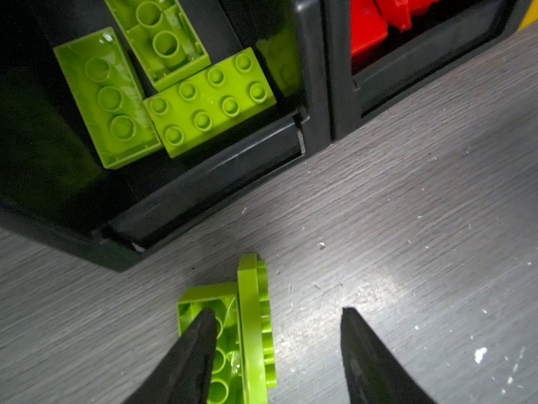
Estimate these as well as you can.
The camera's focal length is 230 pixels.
In the real world, how wide is the lime green plastic brick seen at (96, 66)?
(A) 52 millimeters
(B) 33 millimeters
(B)
What size is the lime green lego seen at (226, 94) along its longest edge?
(A) 62 millimeters
(B) 42 millimeters
(A)
Hey, which is nearer the camera, the outer black bin seen at (19, 171) or the lime green plastic brick seen at (96, 66)?
(A) the outer black bin
(B) the lime green plastic brick
(A)
